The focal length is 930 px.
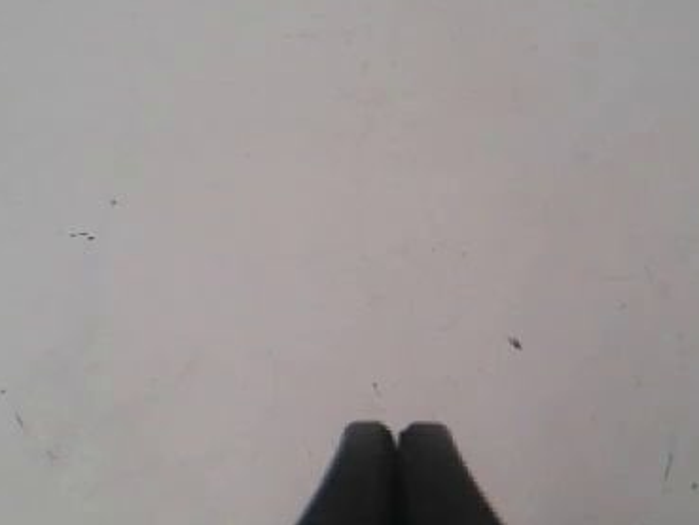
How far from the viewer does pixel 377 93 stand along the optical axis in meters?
0.355

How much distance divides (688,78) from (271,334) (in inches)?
7.01

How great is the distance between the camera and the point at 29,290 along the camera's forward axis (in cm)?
31.6

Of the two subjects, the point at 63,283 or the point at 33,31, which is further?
the point at 33,31

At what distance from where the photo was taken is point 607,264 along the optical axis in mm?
286

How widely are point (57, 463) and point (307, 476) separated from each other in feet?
0.239

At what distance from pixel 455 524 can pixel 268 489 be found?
17.0 cm

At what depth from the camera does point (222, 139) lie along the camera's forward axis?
0.351 meters

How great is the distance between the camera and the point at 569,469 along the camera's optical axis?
24.2 cm

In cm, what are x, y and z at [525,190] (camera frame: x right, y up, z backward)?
(6.0, 2.4, -31.2)

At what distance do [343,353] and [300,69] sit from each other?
0.140 metres

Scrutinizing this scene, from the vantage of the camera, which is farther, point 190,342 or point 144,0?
point 144,0

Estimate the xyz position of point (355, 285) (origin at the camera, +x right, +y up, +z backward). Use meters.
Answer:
(0.002, -0.007, -0.296)

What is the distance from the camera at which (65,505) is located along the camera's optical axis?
260 millimetres

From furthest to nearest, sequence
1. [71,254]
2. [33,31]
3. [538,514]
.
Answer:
[33,31] > [71,254] > [538,514]

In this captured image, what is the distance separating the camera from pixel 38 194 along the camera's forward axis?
1.135 ft

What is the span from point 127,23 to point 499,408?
247 mm

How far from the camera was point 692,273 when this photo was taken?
27.9 centimetres

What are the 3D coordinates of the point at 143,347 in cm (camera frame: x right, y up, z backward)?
(-6.4, -2.6, -29.3)

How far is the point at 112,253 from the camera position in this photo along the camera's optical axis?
322 millimetres

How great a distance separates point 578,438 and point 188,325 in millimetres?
125

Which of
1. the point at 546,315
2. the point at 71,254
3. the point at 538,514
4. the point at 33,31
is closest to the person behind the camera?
the point at 538,514
